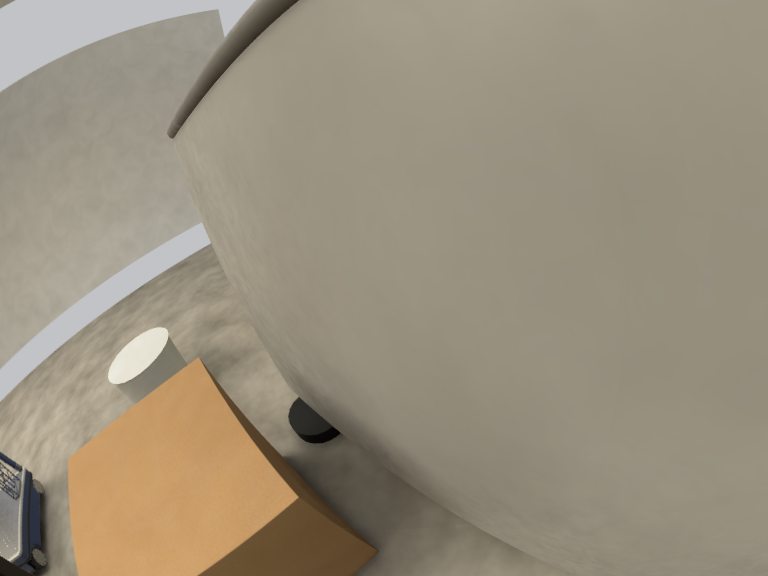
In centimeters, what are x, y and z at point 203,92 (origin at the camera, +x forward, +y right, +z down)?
(30.4, -24.2, -26.3)

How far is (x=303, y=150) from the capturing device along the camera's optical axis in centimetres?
23.5

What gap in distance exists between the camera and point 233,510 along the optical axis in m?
0.323

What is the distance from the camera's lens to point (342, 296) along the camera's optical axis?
0.324m

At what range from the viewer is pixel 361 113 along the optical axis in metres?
0.174

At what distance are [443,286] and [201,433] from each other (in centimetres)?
52.3

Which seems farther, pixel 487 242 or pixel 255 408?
pixel 255 408

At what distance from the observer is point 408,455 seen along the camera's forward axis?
490 millimetres

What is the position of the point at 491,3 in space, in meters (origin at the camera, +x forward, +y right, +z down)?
(0.087, 0.047, -0.123)

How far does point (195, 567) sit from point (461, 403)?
0.434m

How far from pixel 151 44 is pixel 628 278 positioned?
676.2 centimetres

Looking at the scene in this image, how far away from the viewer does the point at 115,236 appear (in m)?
3.812

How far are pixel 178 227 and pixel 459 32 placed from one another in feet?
19.739

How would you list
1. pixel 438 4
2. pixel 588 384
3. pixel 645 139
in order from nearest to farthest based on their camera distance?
pixel 645 139 < pixel 438 4 < pixel 588 384

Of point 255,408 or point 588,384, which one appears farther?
point 255,408

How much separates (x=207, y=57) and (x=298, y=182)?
21.349 ft

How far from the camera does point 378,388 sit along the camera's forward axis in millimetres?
399

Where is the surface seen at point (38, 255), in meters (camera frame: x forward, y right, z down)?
(2.722, -5.729, -0.539)

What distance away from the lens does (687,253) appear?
8.6cm

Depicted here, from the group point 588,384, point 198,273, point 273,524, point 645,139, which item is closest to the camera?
point 645,139

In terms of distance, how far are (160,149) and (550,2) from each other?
19.904 ft

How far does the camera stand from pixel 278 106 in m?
0.224

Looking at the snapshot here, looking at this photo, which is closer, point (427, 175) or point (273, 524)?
point (427, 175)
